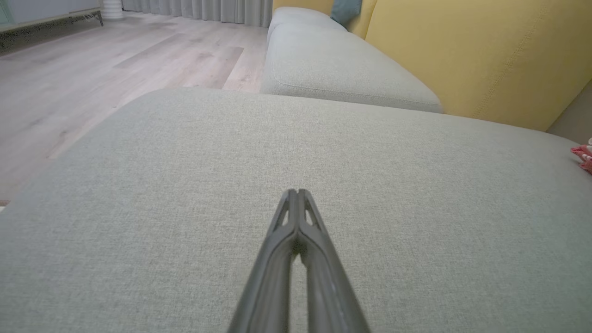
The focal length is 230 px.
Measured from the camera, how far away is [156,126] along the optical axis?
1.018 ft

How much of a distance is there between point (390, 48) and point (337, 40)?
28.6 cm

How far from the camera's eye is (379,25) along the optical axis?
1.261m

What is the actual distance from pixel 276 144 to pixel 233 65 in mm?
1696

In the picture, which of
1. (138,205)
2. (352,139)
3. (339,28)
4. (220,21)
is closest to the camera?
(138,205)

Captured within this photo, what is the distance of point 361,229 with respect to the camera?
0.217m

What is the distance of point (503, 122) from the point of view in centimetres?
63.6

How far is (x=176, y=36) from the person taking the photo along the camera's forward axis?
2.185 meters

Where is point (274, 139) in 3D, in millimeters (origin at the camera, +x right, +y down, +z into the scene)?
(-29, -50, 305)

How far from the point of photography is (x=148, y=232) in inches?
7.47

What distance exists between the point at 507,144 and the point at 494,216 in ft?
0.760

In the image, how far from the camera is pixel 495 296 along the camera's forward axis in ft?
0.618

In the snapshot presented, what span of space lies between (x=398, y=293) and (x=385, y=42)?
1329mm

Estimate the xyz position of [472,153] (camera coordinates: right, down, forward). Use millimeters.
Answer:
(272, -35, 341)

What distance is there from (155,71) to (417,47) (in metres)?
1.502

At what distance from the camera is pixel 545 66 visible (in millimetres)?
533

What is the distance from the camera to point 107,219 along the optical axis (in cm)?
19.4

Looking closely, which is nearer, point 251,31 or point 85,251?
point 85,251

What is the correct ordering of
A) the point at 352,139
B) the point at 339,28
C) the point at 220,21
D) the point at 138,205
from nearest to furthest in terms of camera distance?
1. the point at 138,205
2. the point at 352,139
3. the point at 339,28
4. the point at 220,21

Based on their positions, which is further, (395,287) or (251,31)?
(251,31)

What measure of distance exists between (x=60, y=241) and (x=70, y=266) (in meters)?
0.030

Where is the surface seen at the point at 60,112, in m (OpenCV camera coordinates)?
(-1.052, -0.288, 0.954)

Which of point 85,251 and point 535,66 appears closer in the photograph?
point 85,251
